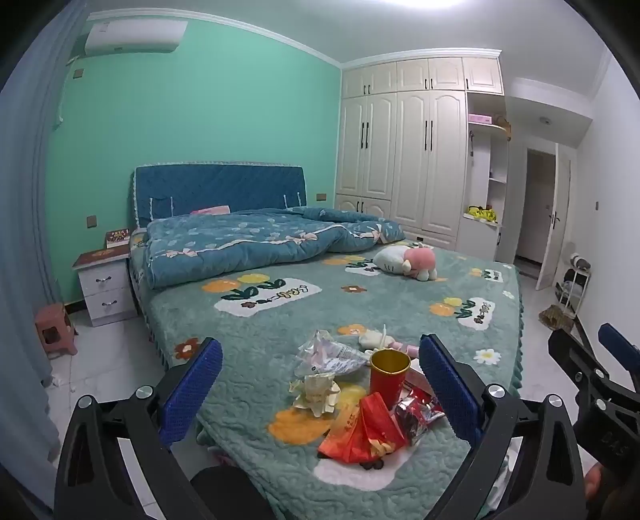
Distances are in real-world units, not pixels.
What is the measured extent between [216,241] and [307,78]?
2460mm

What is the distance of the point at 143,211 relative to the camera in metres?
1.463

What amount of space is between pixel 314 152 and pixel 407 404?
283.2 cm

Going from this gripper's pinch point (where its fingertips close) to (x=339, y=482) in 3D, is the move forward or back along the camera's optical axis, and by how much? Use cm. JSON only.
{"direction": "forward", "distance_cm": 9.6}

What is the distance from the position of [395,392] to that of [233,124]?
2.348 metres

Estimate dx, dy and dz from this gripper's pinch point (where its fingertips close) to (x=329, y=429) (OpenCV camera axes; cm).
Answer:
(1.5, 19.2, 17.9)

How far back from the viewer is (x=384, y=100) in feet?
7.318

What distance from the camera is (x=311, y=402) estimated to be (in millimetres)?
343

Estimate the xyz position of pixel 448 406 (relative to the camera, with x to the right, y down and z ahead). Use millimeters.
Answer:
(55, 56, 84)

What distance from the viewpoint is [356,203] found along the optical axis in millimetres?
2878

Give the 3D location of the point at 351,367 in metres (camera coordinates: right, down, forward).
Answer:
(0.055, 0.160, 0.403)

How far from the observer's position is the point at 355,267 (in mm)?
1085

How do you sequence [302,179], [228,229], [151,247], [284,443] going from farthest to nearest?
[302,179]
[228,229]
[151,247]
[284,443]

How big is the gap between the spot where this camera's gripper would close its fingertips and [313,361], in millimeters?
288

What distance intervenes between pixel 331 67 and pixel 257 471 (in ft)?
11.821

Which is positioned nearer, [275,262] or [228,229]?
[275,262]

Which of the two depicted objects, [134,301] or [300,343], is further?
[134,301]

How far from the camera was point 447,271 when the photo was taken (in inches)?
41.58

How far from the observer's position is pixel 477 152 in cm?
192.9

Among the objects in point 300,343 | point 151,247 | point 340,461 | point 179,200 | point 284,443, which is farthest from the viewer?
point 179,200

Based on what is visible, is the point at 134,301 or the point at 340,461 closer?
the point at 340,461

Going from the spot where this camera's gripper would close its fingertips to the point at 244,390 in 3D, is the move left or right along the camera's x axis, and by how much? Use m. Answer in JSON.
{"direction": "left", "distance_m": 0.130}

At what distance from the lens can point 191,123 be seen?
156.8cm

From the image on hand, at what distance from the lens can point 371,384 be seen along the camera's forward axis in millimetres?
354

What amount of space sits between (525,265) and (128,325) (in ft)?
17.500

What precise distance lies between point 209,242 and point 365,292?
677 mm

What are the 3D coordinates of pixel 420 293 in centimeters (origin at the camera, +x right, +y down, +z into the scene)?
(34.9, 6.4, 79.4)
